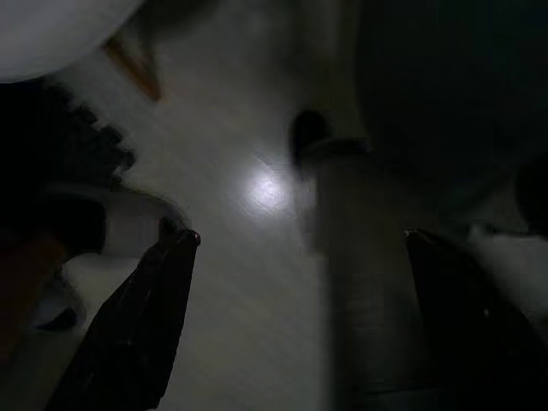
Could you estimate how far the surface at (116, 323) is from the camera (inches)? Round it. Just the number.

3

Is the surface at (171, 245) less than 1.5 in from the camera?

no

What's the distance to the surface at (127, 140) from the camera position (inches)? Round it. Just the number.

22

